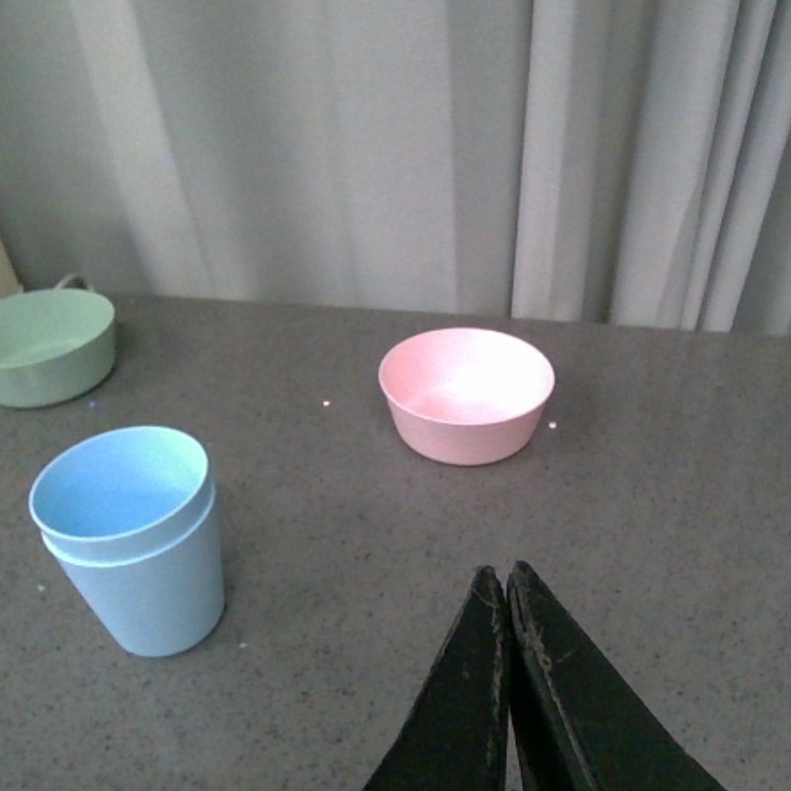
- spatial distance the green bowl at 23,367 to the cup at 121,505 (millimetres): 210
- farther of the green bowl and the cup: green bowl
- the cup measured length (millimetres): 114
